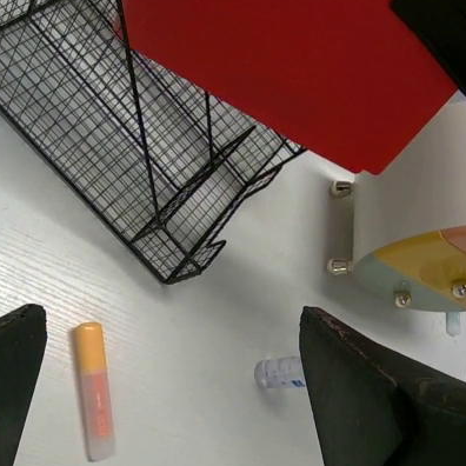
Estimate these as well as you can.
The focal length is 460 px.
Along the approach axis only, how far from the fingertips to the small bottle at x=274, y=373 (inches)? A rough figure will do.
Something like 6 inches.

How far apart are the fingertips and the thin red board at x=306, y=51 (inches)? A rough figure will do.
About 10 inches.

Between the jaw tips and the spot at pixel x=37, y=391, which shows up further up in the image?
The jaw tips are further up in the image.

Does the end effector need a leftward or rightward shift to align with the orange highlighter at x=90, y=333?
Left, that's it.

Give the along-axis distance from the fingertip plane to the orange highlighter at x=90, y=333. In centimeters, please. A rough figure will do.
13 centimeters in the pointing direction.

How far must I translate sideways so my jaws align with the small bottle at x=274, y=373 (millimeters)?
From here, 99 millimeters right.

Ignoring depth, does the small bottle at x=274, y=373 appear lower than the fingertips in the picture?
Yes.

